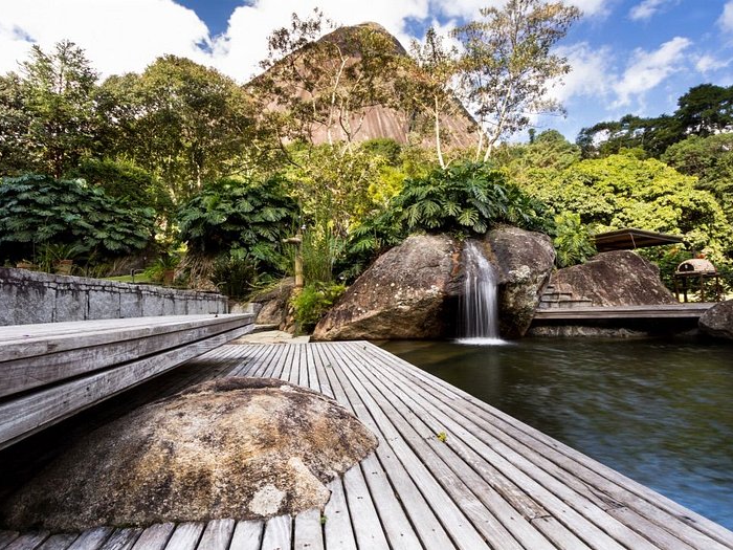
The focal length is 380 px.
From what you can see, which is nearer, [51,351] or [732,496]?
[51,351]

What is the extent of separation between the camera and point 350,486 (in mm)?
1321

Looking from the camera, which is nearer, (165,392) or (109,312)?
(165,392)

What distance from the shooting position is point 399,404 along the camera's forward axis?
2.34 meters

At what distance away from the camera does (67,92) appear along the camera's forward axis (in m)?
14.2

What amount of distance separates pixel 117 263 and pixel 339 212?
6.38m

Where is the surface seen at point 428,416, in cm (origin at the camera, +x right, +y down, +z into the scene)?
(35, 79, 212)

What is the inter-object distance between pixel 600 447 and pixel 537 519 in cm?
190

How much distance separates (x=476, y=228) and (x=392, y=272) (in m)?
1.90

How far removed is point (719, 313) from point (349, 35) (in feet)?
48.3

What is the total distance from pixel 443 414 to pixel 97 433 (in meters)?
1.64

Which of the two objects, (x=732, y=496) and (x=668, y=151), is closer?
(x=732, y=496)

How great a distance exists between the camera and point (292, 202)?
33.6 ft

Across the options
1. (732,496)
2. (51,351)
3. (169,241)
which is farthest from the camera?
(169,241)

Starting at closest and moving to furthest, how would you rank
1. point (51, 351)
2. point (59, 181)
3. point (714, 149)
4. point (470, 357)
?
point (51, 351), point (470, 357), point (59, 181), point (714, 149)

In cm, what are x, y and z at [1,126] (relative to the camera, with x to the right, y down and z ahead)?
(-1220, -498, 1311)

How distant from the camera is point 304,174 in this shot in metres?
12.3

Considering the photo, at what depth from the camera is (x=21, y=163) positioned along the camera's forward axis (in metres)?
13.3

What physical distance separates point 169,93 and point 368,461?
18.2 metres

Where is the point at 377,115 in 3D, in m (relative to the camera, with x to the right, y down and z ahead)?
(1.60, -21.91, 52.51)

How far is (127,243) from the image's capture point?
10.9 m

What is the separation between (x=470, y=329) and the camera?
703cm

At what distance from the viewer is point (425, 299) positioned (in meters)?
6.60
